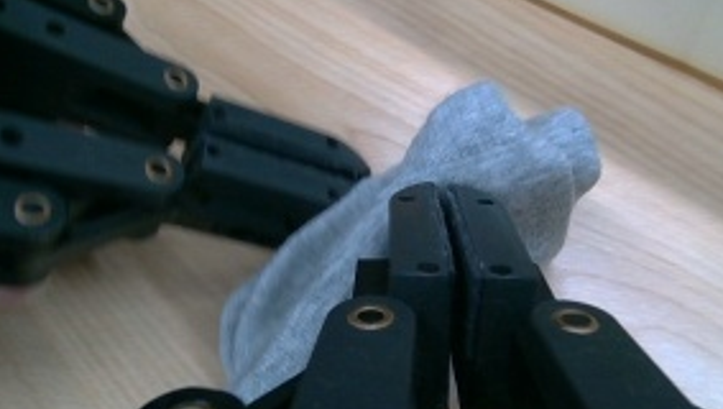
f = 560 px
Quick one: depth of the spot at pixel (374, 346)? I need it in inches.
2.5

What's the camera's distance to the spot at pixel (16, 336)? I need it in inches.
5.9

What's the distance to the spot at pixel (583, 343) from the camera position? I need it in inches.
2.5

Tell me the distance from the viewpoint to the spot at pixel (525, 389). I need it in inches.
2.8

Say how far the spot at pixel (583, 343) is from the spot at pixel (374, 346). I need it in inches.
1.0

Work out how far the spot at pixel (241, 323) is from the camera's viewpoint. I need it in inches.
4.2

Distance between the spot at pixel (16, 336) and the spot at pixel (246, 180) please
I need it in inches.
3.4

